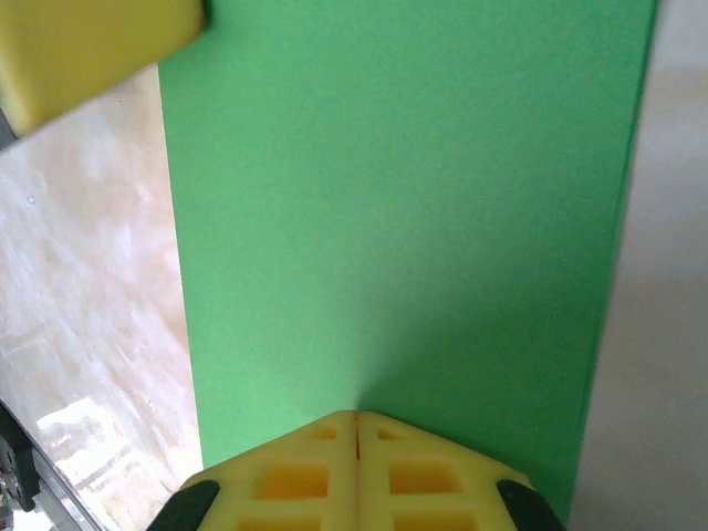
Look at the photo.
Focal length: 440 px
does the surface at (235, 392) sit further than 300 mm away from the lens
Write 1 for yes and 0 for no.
0
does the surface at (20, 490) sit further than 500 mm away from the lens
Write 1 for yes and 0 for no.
0
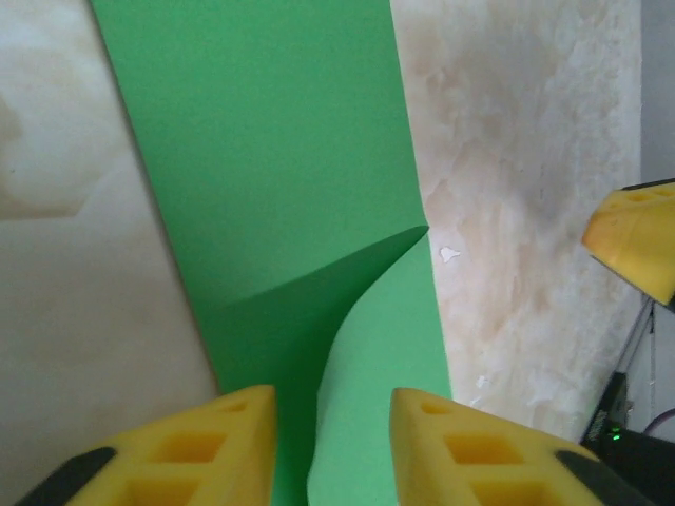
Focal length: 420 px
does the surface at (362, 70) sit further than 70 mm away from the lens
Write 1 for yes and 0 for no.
1
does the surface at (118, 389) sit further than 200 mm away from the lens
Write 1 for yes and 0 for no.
0
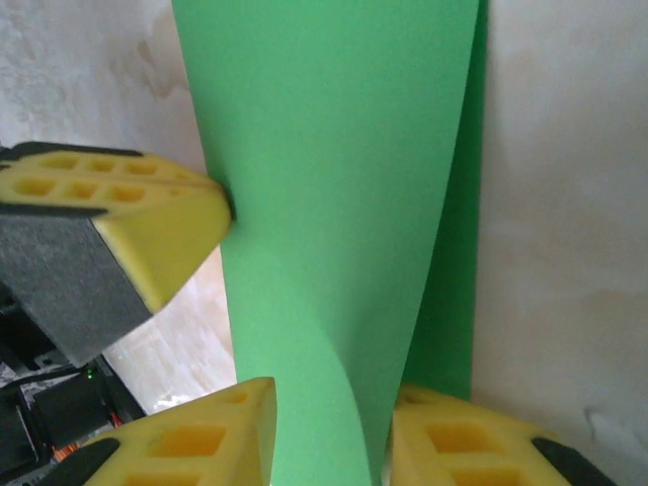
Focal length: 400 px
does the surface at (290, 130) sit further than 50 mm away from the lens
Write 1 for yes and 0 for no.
1
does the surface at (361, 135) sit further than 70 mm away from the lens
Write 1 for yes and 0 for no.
1
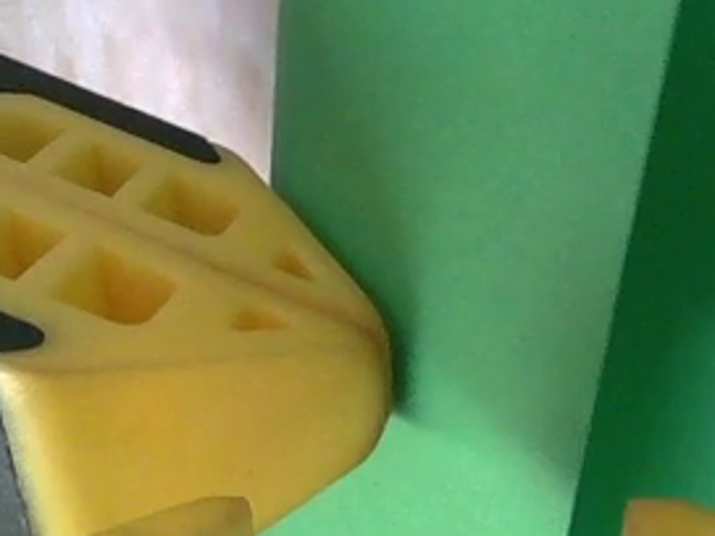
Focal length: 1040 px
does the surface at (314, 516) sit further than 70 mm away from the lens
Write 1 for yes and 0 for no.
1
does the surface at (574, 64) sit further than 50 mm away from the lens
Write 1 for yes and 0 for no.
1
